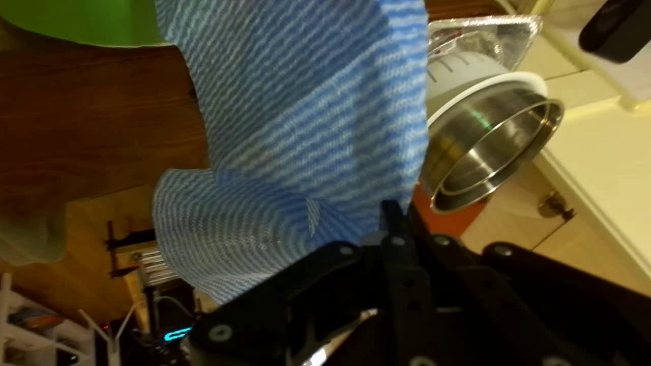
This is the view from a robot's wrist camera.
Prompt: In terms of distance to the camera, which is greater: point (72, 89) or point (488, 69)?
Response: Point (488, 69).

Prompt: In terms of distance to the camera, which is greater: point (591, 130) or point (136, 304)?
Response: Point (136, 304).

Prompt: In terms of distance to the camera, which is greater: point (541, 157) or point (149, 265)?
Response: Point (149, 265).

